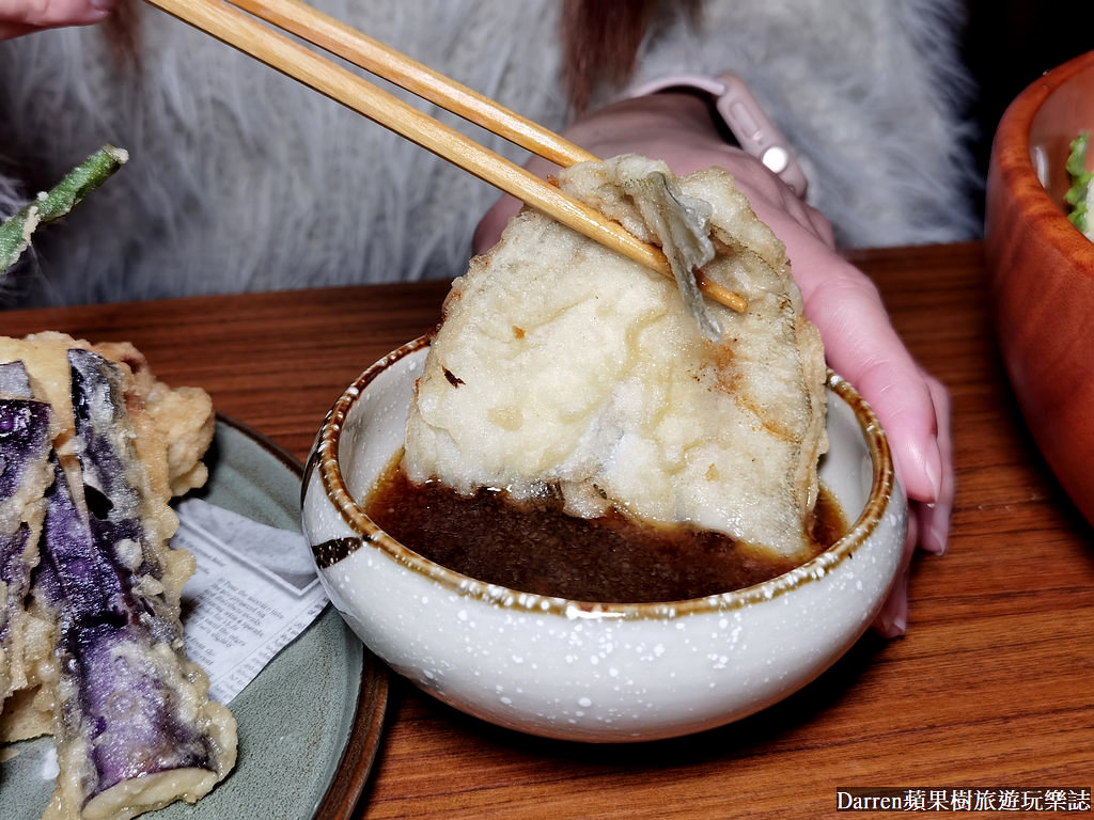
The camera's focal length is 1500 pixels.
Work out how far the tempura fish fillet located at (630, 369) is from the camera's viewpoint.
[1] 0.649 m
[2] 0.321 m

[2] 0.321 m

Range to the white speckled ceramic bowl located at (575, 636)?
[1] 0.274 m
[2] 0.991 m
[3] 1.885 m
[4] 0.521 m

[1] 0.274 m

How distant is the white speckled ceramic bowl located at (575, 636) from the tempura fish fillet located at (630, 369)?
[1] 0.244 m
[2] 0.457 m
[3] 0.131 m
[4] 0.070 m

[4] 0.070 m

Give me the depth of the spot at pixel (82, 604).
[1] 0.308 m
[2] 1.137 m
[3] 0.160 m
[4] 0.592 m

[1] 0.308 m

